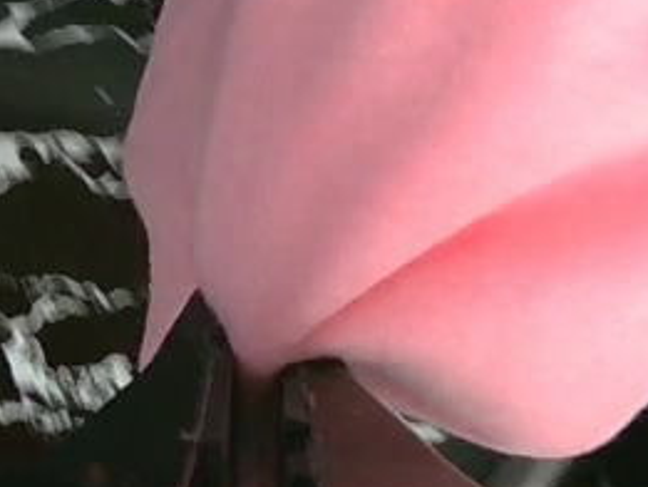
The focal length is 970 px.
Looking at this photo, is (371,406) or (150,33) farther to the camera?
(150,33)

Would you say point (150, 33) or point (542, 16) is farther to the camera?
point (150, 33)

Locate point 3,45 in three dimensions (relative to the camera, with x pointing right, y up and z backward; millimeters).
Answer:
(-90, 56, -265)

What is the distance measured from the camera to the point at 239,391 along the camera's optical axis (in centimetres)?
11.6

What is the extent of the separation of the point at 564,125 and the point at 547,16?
1.4cm

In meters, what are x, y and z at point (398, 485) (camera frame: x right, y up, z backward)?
(0.006, -0.019, -0.079)

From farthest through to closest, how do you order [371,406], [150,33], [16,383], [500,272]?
[16,383] > [150,33] > [500,272] > [371,406]

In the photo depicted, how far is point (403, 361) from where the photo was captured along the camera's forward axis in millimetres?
120

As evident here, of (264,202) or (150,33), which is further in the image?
(150,33)

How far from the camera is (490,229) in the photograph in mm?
123

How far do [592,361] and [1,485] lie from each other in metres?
0.11

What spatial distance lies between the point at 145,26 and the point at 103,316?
106mm

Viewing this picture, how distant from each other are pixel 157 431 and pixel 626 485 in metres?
0.29

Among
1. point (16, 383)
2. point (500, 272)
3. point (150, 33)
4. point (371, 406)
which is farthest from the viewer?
point (16, 383)

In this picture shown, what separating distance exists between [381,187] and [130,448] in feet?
0.15

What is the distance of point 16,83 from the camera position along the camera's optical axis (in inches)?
10.72

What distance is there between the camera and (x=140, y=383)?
104mm

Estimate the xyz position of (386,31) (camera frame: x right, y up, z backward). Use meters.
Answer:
(0.007, 0.026, -0.117)

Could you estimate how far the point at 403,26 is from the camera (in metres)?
0.12

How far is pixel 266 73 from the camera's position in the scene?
0.12 meters

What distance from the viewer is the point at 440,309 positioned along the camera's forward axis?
0.12 meters

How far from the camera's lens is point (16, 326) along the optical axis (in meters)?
0.33

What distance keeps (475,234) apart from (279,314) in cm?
2.7
